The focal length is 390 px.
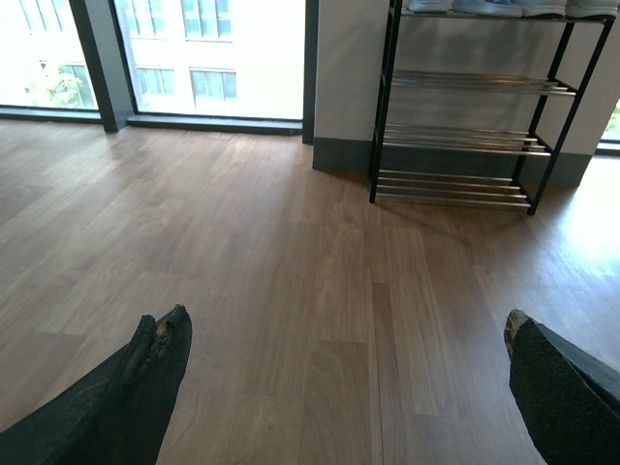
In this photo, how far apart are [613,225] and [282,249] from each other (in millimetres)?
923

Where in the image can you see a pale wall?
(349, 77)

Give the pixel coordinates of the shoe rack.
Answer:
(465, 107)

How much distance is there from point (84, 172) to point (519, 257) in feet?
4.722

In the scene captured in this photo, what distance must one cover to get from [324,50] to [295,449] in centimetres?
109.7

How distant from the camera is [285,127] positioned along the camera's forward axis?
5.657 ft

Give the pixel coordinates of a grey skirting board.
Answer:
(339, 155)

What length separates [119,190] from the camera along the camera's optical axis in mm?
1272

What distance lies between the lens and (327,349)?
28.06 inches

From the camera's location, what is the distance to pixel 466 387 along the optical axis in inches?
25.60

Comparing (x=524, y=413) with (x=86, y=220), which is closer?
(x=524, y=413)

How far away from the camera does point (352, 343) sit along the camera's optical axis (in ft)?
2.380

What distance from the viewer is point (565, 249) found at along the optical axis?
0.973 meters

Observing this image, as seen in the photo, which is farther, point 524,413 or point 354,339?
point 354,339

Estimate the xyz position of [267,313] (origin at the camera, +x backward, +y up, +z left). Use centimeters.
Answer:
(-79.0, -15.5, 8.5)

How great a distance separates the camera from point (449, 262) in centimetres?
93.1

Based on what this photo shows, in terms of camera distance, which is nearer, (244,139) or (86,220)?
(86,220)

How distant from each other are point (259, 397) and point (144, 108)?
1723mm

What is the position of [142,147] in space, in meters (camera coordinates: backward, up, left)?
(-1.599, 0.373, 0.693)

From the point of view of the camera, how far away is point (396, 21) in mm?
966
